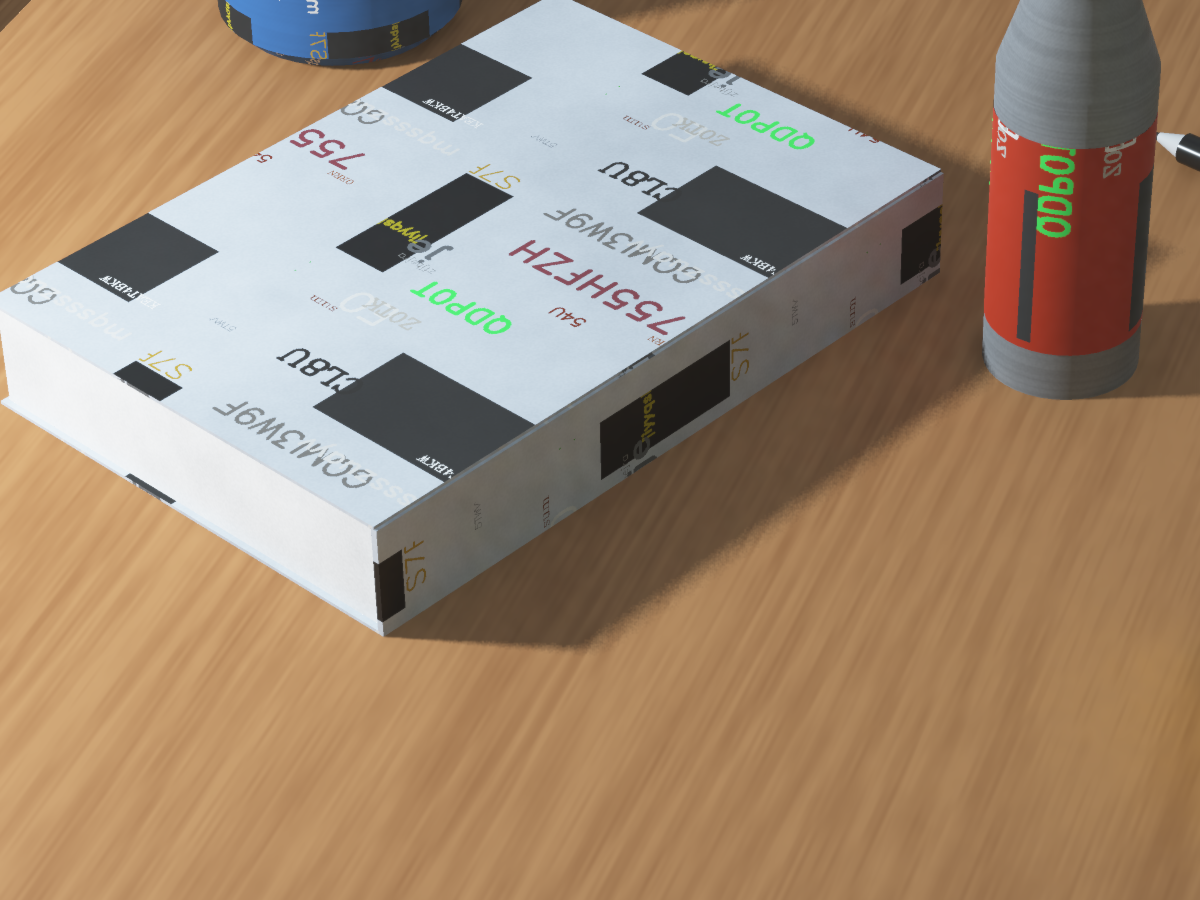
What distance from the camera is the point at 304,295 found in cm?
104.6

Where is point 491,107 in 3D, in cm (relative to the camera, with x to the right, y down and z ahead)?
(-3.2, -10.0, 112.3)

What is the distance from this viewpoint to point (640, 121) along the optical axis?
1.115 meters

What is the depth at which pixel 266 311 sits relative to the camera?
3.413 ft

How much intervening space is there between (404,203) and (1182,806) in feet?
0.972

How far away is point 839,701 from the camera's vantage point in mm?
958

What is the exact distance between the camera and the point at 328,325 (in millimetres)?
1034

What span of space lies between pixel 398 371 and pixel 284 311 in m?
0.043

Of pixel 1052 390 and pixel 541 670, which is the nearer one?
pixel 541 670

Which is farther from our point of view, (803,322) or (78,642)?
(803,322)

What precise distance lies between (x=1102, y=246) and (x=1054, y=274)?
1.5cm

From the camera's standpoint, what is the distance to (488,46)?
115.2cm

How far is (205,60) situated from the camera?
121.7 centimetres

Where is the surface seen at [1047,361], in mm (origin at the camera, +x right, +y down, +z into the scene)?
(123, -24, 1053)

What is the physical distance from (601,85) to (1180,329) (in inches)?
7.31

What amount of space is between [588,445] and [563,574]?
0.122 ft

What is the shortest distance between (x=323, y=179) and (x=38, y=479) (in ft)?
0.409

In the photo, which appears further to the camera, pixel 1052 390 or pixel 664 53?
pixel 664 53

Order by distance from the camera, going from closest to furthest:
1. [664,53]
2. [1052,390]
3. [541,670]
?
[541,670] < [1052,390] < [664,53]

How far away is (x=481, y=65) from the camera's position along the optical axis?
114.3 centimetres

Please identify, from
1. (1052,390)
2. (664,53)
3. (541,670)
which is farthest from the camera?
(664,53)

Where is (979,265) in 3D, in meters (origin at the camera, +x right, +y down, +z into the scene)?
(0.110, -0.054, 1.114)

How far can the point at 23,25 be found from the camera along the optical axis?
4.060 ft
